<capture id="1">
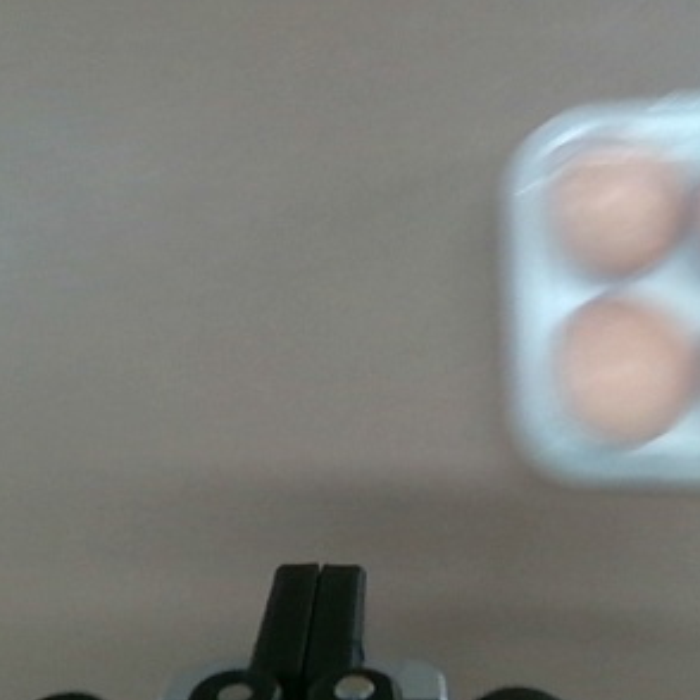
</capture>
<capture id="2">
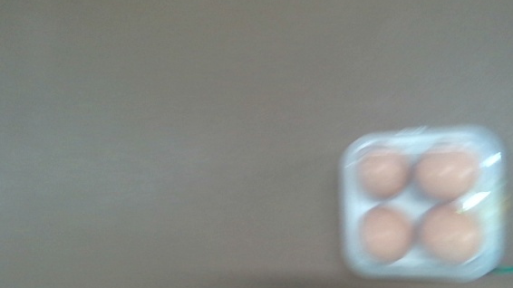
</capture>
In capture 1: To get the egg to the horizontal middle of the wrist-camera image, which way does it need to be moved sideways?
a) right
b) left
b) left
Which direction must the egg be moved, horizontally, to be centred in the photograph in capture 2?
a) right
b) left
b) left
